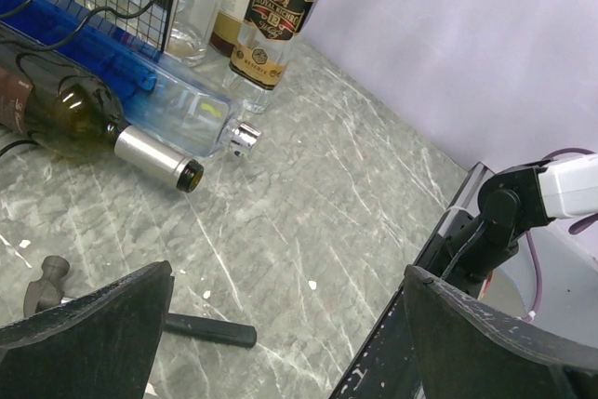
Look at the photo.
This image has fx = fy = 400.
Q: To put the wine bottle located at (26, 87) at the image centre by sliding the object itself, should it move left or right?
A: right
Q: If the camera had to face away from the wine bottle located at (26, 87), which way would it rotate, left or right?
A: right
